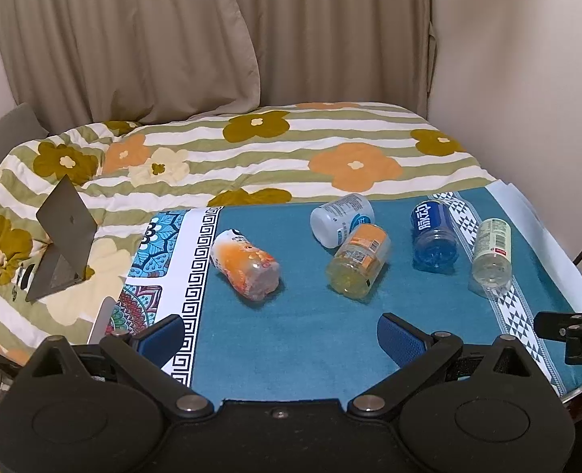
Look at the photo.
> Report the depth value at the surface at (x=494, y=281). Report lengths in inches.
13.4 in.
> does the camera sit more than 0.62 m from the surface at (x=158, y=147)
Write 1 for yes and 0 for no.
1
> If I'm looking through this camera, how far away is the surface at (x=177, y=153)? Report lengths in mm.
1071 mm.
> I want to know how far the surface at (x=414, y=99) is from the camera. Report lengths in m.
1.377 m.
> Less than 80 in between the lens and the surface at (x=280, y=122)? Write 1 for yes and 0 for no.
1
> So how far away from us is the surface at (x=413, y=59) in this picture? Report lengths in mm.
1261 mm.
